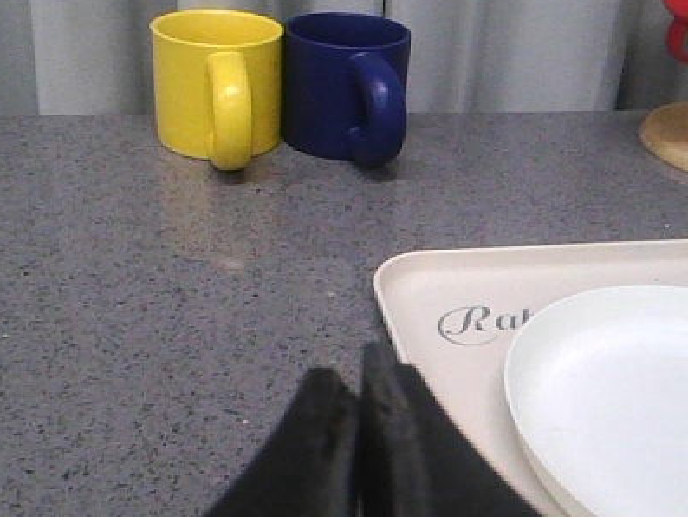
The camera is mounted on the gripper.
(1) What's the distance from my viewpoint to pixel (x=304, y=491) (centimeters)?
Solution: 8.5
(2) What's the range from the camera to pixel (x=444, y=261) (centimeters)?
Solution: 46.0
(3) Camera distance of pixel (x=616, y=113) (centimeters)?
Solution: 69.8
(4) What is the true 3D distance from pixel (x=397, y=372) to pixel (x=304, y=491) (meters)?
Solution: 0.033
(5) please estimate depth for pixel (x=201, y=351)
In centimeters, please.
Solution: 39.4
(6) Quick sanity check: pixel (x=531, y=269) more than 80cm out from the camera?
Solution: no
